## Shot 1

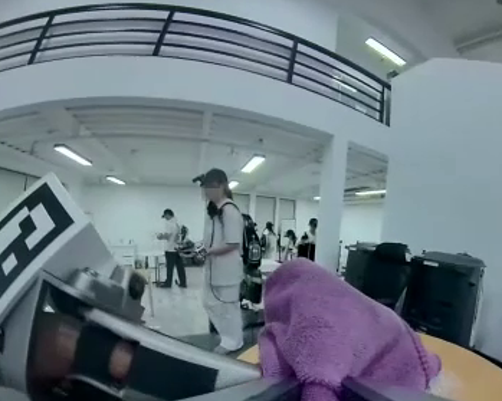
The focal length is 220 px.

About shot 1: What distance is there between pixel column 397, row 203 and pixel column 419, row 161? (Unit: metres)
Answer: 0.60
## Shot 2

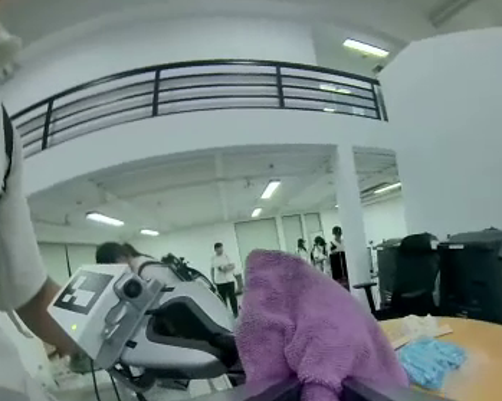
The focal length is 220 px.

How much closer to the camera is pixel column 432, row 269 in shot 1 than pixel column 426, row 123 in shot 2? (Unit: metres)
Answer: 0.95
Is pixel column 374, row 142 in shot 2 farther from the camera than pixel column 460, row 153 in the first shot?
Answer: yep
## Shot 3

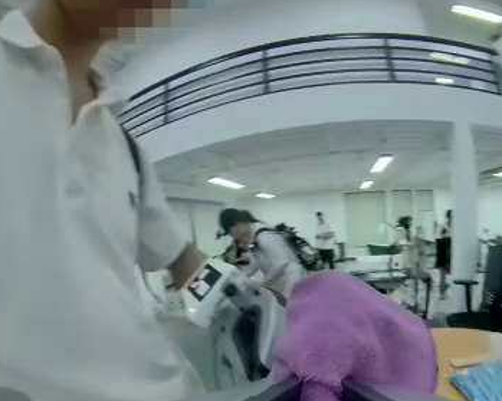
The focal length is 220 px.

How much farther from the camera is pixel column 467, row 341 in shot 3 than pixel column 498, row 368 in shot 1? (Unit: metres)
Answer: 0.18
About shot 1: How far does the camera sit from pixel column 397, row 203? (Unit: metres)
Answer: 2.43
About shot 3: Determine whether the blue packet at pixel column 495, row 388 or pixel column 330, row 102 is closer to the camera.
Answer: blue packet at pixel column 495, row 388
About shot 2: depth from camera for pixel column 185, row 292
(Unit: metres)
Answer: 0.20
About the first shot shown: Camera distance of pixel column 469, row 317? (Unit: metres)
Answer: 0.90
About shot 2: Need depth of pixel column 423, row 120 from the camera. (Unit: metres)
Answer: 2.17
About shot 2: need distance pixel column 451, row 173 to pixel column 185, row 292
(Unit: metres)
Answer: 2.73
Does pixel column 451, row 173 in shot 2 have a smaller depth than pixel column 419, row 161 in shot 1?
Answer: yep
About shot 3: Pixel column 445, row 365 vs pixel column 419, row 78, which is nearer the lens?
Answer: pixel column 445, row 365
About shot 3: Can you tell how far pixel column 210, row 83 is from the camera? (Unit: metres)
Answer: 3.08
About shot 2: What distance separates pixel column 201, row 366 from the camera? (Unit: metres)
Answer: 0.13
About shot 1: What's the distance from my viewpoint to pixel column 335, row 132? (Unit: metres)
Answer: 2.57
